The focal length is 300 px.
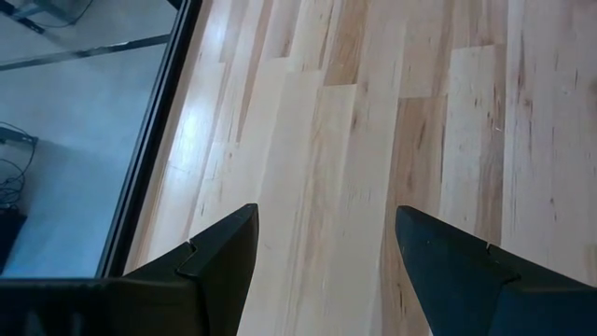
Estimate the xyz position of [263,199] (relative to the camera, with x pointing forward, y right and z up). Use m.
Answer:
(0.329, -0.040, -0.031)

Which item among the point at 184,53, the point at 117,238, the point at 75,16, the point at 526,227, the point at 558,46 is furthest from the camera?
the point at 75,16

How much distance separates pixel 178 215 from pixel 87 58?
2982 mm

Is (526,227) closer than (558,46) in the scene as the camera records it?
Yes

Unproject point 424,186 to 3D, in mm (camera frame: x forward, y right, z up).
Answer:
(261, 108, -14)

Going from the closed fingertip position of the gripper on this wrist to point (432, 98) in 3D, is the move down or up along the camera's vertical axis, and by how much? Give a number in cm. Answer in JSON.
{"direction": "up", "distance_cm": 8.6}

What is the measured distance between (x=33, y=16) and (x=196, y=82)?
402.1 cm

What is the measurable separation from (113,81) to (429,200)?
2.664 meters

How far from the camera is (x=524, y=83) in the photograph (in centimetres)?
25.0

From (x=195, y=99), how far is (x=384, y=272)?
13.17 inches

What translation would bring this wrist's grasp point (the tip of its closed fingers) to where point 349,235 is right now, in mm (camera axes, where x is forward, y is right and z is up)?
(168, 35, -41)

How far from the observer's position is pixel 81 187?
2.075 metres

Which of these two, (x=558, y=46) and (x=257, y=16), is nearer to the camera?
(x=558, y=46)

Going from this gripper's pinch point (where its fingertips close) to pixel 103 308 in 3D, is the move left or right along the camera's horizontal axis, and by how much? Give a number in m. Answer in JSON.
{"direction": "left", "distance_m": 0.034}

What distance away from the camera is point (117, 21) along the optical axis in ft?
8.416

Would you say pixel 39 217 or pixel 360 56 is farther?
pixel 39 217

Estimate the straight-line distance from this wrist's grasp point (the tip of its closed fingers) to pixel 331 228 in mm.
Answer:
182

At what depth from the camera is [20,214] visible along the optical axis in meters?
2.308

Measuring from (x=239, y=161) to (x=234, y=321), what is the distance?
0.936 feet

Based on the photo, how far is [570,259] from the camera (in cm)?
20.7

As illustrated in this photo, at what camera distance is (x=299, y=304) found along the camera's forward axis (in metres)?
0.279

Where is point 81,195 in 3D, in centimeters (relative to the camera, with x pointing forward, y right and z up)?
(204.6, -149.7, -17.1)

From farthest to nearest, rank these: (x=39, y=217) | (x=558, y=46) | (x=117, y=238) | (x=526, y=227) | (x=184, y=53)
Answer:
(x=39, y=217) → (x=184, y=53) → (x=117, y=238) → (x=558, y=46) → (x=526, y=227)

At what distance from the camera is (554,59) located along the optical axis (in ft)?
0.803

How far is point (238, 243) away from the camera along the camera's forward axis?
85 millimetres

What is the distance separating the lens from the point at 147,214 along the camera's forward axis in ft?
1.319

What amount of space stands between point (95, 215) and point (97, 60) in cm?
140.7
